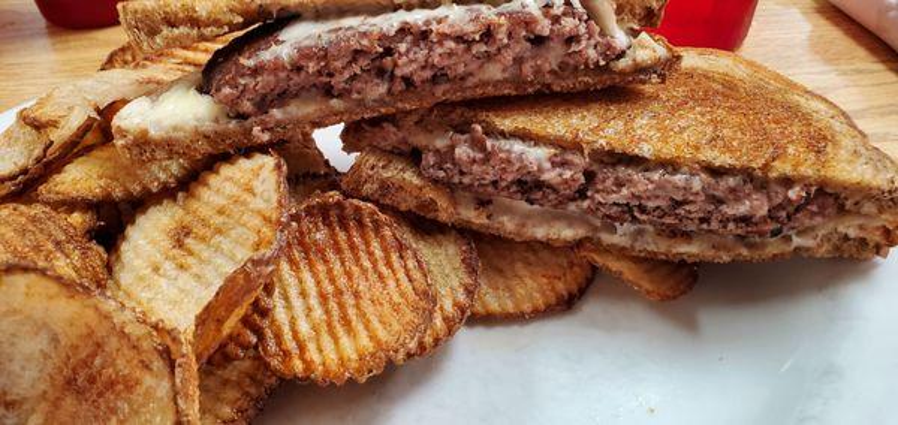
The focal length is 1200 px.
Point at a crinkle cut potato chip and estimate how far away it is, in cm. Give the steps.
Pixel: (205, 250)
Opposite edges: (151, 318), (279, 159)
Apparent size = √((279 − 151)² + (318 − 159)²) = 204 px
True size ≈ 4.2 cm
Depth = focal length × true size / apparent size = 1200 × 4.2 / 204 = 24.7 cm
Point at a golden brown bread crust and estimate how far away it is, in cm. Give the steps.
Pixel: (350, 114)
Opposite edges: (121, 145), (678, 60)
Apparent size = √((678 − 121)² + (145 − 60)²) = 563 px
True size ≈ 13.4 cm
Depth = focal length × true size / apparent size = 1200 × 13.4 / 563 = 28.6 cm
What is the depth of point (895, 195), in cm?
27.2
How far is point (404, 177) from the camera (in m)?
0.29
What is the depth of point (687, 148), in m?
0.27
